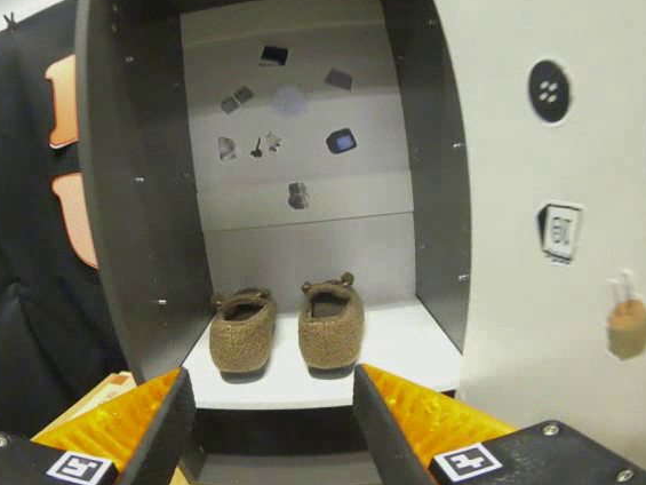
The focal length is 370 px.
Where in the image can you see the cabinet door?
(603, 169)

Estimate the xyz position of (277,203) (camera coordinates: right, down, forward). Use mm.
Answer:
(-71, -71, 581)

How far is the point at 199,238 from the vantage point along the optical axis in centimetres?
56.0

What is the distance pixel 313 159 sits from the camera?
572mm

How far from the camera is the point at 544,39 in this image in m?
0.153

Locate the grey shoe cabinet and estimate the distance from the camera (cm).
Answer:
[121, 169], 33.2 cm

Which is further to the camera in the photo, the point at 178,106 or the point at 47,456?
the point at 178,106

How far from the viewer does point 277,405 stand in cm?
36.5

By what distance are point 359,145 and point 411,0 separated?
0.272 m

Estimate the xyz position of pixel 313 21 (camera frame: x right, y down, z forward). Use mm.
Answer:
(-1, -425, 529)

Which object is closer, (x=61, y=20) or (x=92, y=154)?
(x=92, y=154)

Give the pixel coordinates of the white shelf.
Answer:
(408,346)

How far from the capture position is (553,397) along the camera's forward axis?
0.185 metres

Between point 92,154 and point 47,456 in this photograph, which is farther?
point 92,154

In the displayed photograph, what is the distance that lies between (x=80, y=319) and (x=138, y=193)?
722 millimetres

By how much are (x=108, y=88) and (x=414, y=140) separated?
16.17 inches

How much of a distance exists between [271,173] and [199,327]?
29.4 cm

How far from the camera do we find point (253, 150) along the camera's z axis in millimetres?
565

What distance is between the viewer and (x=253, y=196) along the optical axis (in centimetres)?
57.8

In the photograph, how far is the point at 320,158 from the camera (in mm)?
572
